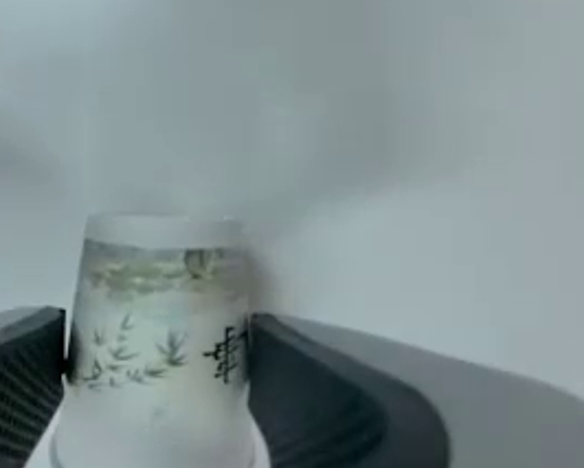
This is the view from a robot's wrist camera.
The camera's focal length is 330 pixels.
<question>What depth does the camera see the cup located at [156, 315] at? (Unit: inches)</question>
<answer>3.0</answer>
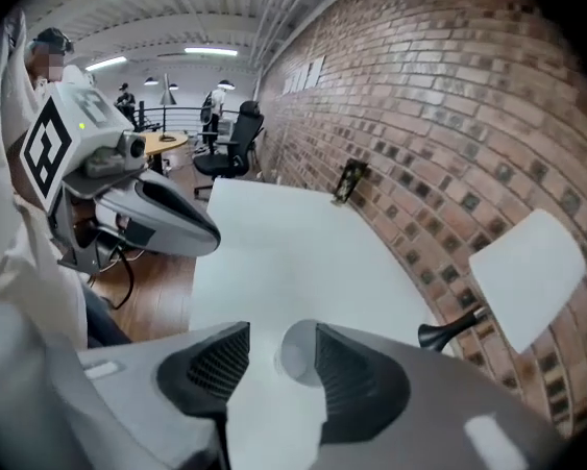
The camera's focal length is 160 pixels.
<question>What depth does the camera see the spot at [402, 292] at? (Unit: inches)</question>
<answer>15.4</answer>
